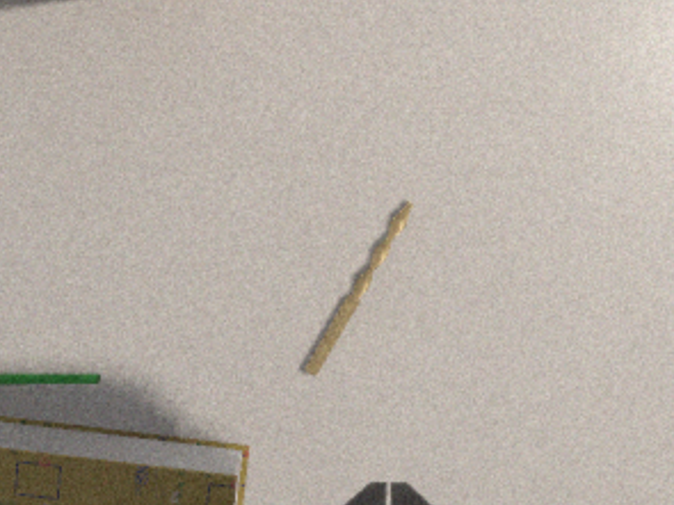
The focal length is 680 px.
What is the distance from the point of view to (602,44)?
20.0 cm

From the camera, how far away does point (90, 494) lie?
0.702ft

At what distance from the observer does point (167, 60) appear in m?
0.209

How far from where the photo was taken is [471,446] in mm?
225

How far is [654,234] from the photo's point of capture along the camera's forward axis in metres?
0.209

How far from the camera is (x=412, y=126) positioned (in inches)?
8.19

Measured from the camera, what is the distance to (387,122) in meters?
0.208

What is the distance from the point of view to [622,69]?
0.658 feet

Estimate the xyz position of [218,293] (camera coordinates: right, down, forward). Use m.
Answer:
(-0.037, 0.013, 0.221)

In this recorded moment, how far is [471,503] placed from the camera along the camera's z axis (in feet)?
0.751
